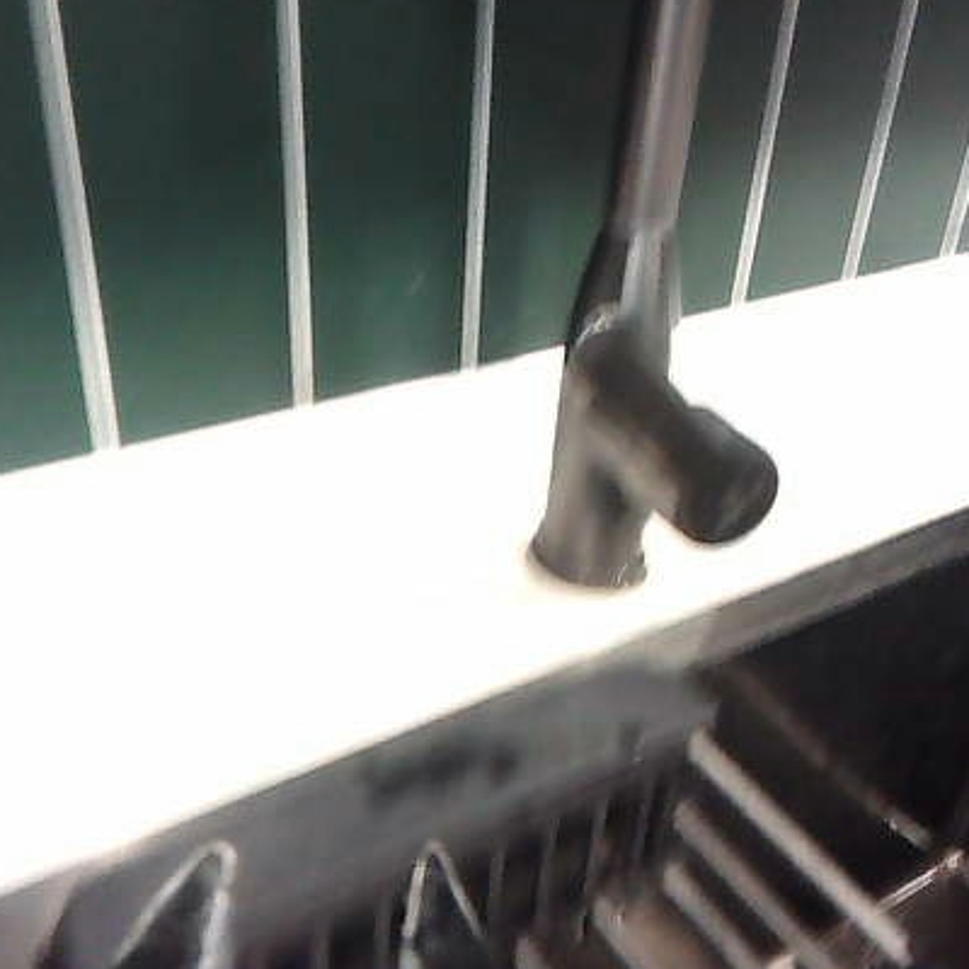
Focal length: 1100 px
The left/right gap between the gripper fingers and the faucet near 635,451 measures 0.07 m to the right.
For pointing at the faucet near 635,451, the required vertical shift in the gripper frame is down.
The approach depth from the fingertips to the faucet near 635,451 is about 0.25 m.
